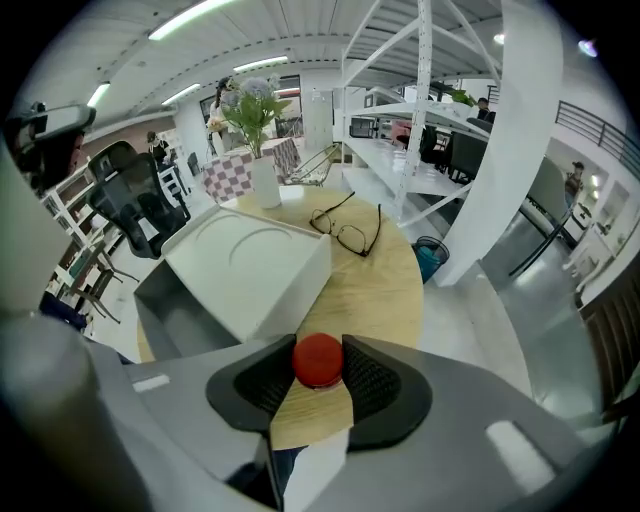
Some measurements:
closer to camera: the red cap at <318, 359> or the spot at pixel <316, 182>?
The red cap at <318, 359>.
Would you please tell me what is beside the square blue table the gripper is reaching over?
The table is actually rounded and light wood-coloured, not square and blue.
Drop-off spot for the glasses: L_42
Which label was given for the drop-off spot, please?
L_42
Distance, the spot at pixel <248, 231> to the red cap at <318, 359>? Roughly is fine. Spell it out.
Seven inches.
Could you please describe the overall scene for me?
A gripper is reaching over a wooden table in a bright indoor space with white walls and ceiling lights. Several items rest on the table, and chairs, shelves and a white metal structure stand around it. A few people can be seen in the background.
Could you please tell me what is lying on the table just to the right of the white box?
A pair of eyeglasses.
